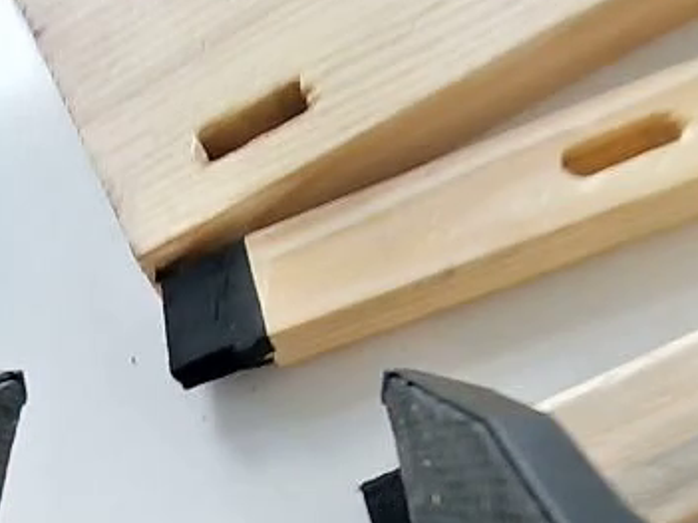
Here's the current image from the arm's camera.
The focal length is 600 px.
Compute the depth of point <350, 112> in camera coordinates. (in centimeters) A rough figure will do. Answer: The depth is 18 cm.
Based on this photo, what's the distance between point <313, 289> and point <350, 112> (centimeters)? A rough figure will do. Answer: Around 5 cm, point to point.
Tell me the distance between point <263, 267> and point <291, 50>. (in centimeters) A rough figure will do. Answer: ~7 cm
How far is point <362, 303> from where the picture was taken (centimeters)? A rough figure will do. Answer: Around 16 cm.
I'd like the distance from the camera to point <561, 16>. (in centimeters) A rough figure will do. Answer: Somewhere near 19 cm.
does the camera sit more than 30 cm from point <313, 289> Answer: nope
